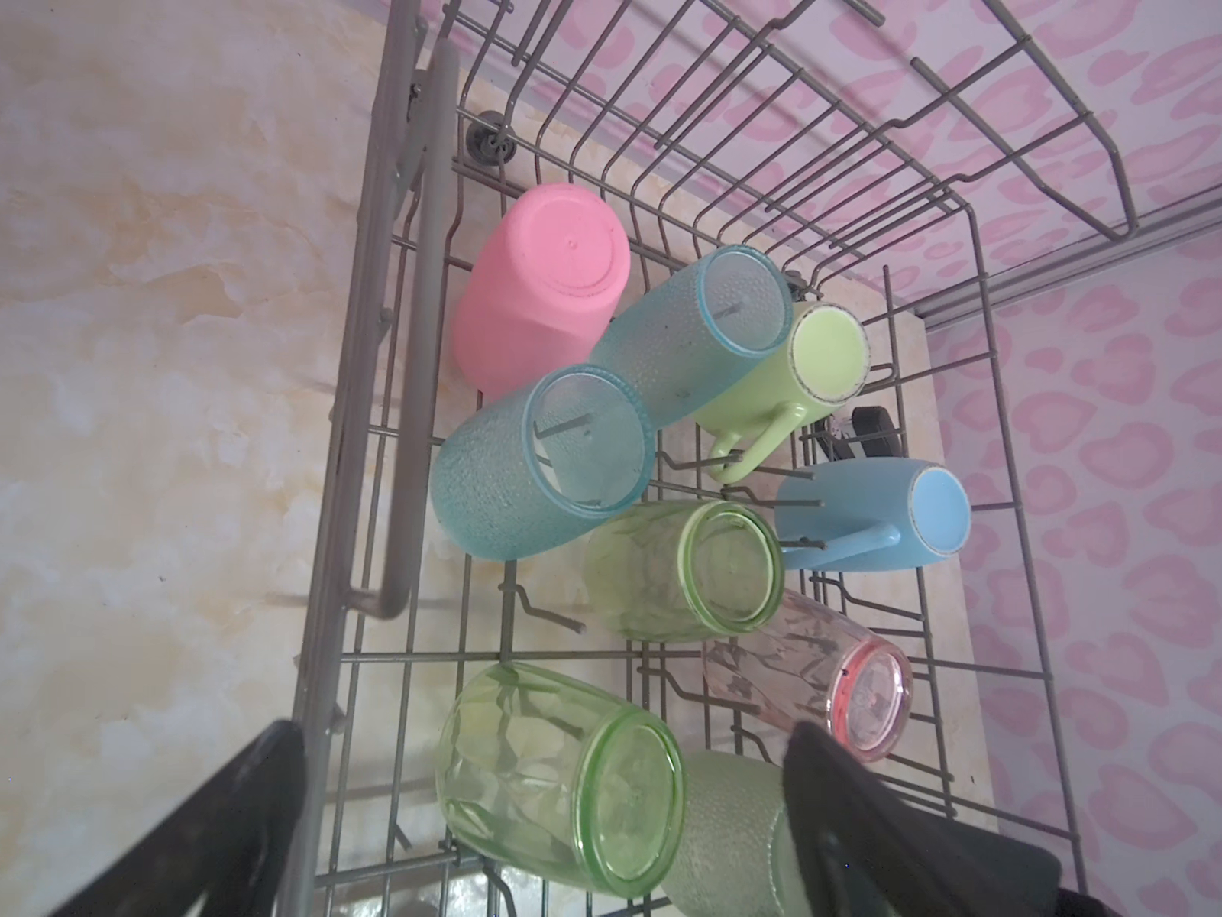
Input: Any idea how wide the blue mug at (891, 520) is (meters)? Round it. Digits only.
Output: 0.07
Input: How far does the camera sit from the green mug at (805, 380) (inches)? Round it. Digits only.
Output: 12
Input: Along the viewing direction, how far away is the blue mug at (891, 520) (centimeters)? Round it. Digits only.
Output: 33
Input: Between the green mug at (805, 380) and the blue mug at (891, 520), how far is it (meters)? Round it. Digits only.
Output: 0.11
